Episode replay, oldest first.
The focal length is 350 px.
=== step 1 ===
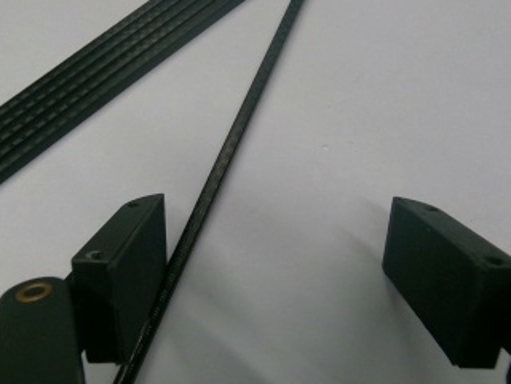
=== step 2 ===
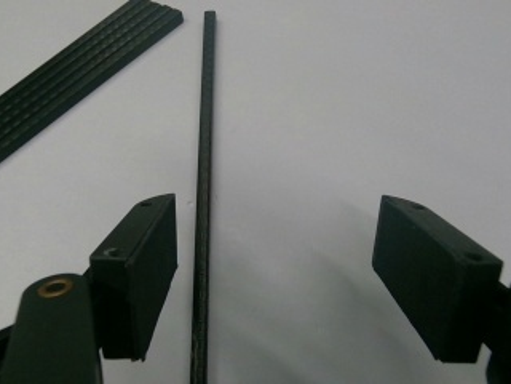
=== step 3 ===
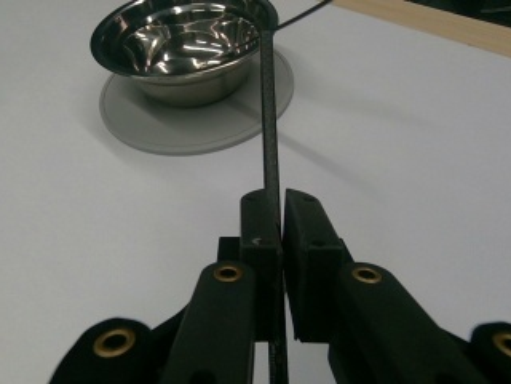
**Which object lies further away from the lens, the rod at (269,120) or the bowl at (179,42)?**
The bowl is deeper.

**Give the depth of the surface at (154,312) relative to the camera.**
Approximately 17.5 cm.

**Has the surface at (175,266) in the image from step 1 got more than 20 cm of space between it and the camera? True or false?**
False.

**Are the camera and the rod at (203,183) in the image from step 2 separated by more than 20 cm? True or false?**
False.

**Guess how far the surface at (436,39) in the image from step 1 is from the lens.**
That's 15.9 cm.

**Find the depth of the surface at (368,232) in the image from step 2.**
Somewhere near 12.7 cm.

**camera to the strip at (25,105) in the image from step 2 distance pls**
Depth: 15.2 cm.

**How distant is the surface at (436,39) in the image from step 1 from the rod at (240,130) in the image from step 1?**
About 10.3 cm, straight-line.

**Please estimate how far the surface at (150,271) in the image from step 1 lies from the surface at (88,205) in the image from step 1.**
5.0 cm or so.

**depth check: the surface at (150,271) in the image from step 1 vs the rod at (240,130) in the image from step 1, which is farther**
The rod at (240,130) in the image from step 1 is further away.

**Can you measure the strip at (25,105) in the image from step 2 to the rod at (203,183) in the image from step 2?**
I'd say 9.3 cm.

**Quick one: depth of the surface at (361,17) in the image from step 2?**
The depth is 18.7 cm.

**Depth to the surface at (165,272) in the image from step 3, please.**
It's about 18.8 cm away.

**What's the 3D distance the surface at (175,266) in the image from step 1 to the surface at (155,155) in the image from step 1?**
Around 4.2 cm, point to point.

